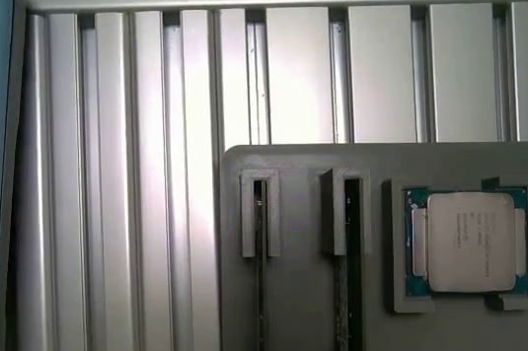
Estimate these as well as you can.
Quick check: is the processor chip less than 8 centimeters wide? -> Yes
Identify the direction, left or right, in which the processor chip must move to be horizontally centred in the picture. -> left
